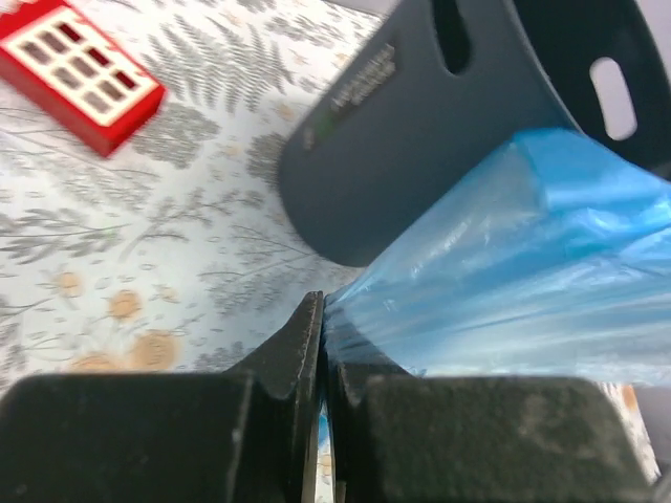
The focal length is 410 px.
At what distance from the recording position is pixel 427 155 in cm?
23.1

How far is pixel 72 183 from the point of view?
0.286 m

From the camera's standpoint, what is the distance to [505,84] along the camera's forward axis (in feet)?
0.589

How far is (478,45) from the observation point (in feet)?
0.596

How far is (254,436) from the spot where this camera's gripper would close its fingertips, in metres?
0.114

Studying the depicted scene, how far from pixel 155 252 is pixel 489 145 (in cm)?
23.7

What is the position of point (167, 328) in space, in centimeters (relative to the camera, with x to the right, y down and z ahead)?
(-11.5, 5.3, 29.6)

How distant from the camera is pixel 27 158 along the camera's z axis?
274 mm

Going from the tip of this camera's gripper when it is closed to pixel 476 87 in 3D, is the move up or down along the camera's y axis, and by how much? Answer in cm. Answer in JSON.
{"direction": "up", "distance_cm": 9.6}

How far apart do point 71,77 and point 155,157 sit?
7.5cm

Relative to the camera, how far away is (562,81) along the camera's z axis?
31.9 centimetres

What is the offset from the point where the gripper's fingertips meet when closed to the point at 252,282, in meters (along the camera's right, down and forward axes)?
(-0.061, 0.004, 0.191)

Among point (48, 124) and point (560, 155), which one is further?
point (48, 124)

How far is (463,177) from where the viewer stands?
0.213m

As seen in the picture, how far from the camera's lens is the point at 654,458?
2.095ft

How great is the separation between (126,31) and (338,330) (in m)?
0.349

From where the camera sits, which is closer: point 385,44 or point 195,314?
point 385,44

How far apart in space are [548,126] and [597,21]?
0.184 m

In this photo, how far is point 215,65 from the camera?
1.222ft

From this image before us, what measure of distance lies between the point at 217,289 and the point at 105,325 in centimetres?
8.2

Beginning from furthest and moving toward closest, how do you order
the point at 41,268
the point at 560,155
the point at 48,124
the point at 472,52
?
the point at 48,124 → the point at 41,268 → the point at 472,52 → the point at 560,155

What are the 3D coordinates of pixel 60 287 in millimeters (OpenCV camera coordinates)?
(-175, 21, 266)

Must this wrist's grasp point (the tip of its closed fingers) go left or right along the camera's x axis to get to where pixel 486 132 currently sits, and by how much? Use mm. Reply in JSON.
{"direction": "right", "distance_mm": 79}

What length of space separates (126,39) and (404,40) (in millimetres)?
242

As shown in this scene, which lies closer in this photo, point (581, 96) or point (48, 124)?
point (48, 124)

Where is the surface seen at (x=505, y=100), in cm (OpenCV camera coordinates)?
(8.0, -7.0, 18.3)

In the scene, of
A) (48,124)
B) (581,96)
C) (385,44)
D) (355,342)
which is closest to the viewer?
(355,342)
